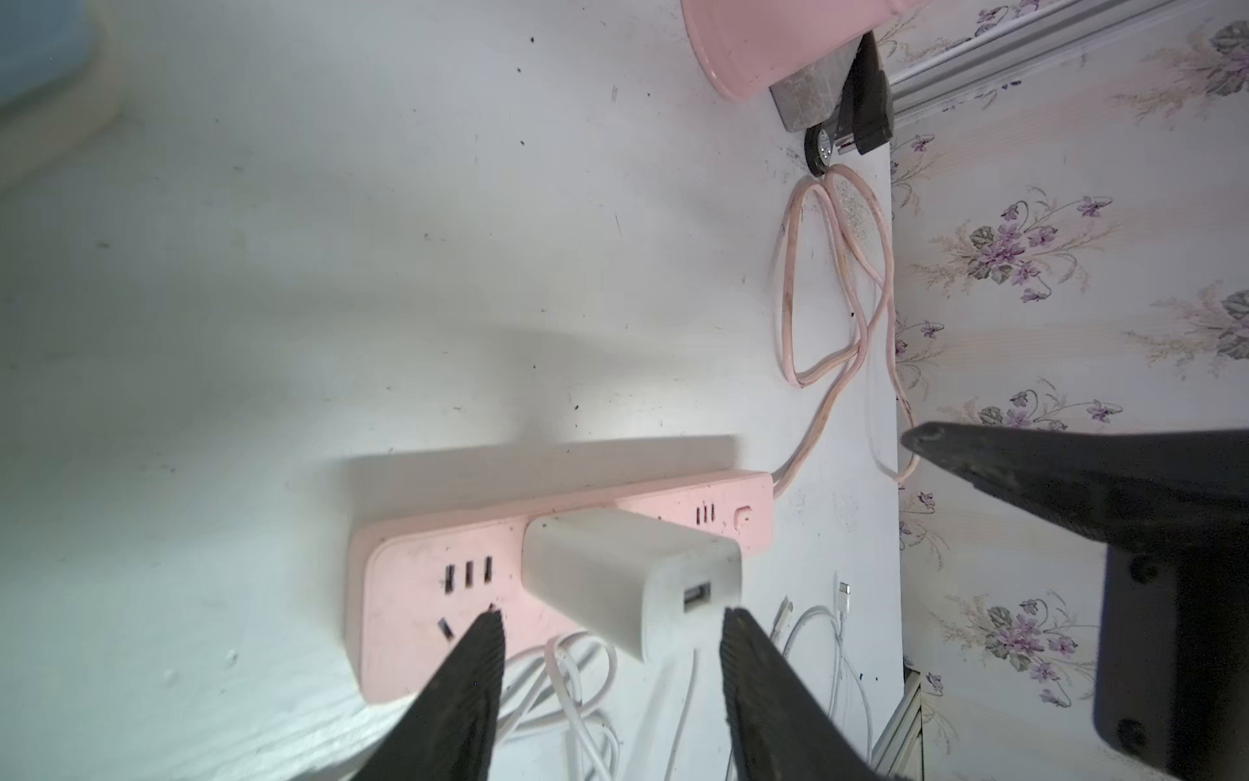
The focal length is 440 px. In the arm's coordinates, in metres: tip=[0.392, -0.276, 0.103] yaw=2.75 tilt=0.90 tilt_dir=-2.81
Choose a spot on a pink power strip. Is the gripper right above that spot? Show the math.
Pink power strip: pixel (431, 567)
Where the gripper would land: (482, 563)
Gap right in the image ≈ -0.016 m
Gap up in the image ≈ 0.002 m
Image right, in the arm's axes = (cos(yaw), sin(yaw)) = (cos(2.75), sin(2.75)) = (-0.924, 0.382)
Image up, in the arm's axes = (-sin(yaw), cos(yaw)) = (-0.382, -0.924)
Move = gap right · image right + gap up · image up = -0.016 · (-0.924, 0.382) + 0.002 · (-0.382, -0.924) = (0.014, -0.008) m
Goal = tip + move = (0.392, -0.276) + (0.014, -0.008) = (0.406, -0.284) m
Distance to move = √(0.014² + (-0.008)²) = 0.016 m
Lined up (within 0.02 m)? 0.016 < 0.02, so yes
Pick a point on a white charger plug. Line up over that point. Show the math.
White charger plug: pixel (644, 578)
Where the gripper would land: (482, 563)
Gap right in the image ≈ 0.016 m
Gap up in the image ≈ 0.005 m (measured parallel to the ground, though from here the point appears below the landing spot)
Image right, in the arm's axes = (cos(yaw), sin(yaw)) = (cos(2.75), sin(2.75)) = (-0.924, 0.382)
Image up, in the arm's axes = (-sin(yaw), cos(yaw)) = (-0.382, -0.924)
Move = gap right · image right + gap up · image up = 0.016 · (-0.924, 0.382) + 0.005 · (-0.382, -0.924) = (-0.017, 0.001) m
Goal = tip + move = (0.392, -0.276) + (-0.017, 0.001) = (0.375, -0.275) m
Distance to move = √((-0.017)² + 0.001²) = 0.017 m
Lined up already (within 0.02 m)? 0.017 < 0.02, so yes
